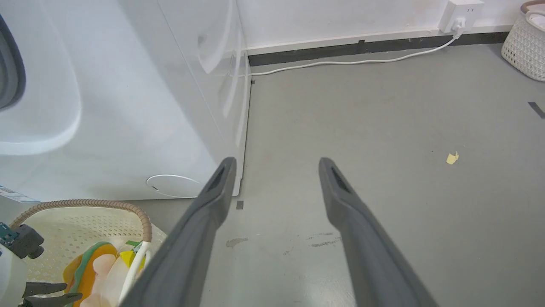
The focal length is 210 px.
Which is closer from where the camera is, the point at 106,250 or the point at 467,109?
the point at 106,250

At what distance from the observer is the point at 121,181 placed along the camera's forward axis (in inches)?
15.73

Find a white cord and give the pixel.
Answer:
[340, 63]

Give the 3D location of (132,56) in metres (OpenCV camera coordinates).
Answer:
(-0.129, -0.087, 0.191)

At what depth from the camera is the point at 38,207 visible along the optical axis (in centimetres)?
35.9

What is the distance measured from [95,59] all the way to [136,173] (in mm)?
235

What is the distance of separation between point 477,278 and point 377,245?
48.0 centimetres

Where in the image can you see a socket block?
(462, 11)

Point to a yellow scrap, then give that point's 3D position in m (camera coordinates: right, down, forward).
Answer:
[451, 158], at (0.434, 0.021, 0.481)

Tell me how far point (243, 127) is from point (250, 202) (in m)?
0.202

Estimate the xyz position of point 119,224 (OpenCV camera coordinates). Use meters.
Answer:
(-0.307, 0.153, 0.415)

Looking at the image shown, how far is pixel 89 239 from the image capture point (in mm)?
455

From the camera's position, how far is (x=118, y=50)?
186 millimetres

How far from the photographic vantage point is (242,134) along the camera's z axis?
0.538 meters

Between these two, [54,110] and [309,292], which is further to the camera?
[309,292]

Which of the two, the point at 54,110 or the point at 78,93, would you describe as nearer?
the point at 78,93

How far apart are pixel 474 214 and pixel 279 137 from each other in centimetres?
46.5

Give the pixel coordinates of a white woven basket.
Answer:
[525, 47]

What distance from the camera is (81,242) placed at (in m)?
0.447

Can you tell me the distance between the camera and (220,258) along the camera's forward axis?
42.3cm

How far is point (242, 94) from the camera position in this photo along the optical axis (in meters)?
0.588
